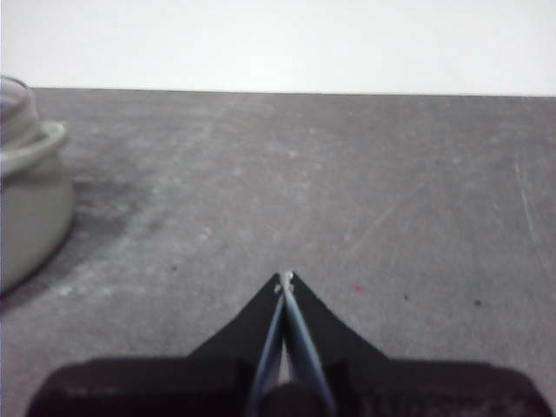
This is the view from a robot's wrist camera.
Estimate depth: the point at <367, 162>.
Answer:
501 mm
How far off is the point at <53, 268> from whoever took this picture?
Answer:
349 mm
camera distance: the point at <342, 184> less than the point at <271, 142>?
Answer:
yes
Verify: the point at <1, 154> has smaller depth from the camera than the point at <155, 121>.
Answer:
yes
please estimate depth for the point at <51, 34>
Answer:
785 mm
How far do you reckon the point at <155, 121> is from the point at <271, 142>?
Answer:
217 mm
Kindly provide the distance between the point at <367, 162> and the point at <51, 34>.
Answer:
701 mm
